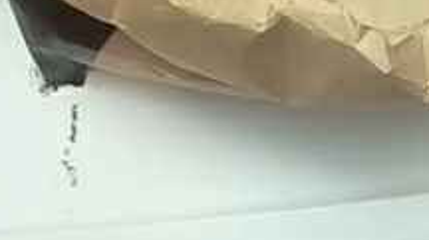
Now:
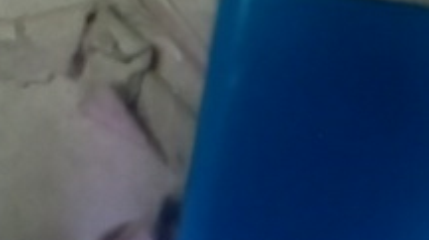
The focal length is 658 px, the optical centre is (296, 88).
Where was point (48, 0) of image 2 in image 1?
out of view
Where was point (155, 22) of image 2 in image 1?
out of view
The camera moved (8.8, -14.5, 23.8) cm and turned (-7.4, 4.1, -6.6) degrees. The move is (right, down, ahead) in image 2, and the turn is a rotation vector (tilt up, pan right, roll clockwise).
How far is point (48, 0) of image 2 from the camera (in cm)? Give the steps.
In image 1: out of view, so can't triangulate
Depth by eye ≈ 5.8 cm
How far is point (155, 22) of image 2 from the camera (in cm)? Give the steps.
In image 1: out of view, so can't triangulate
Depth by eye ≈ 5.8 cm
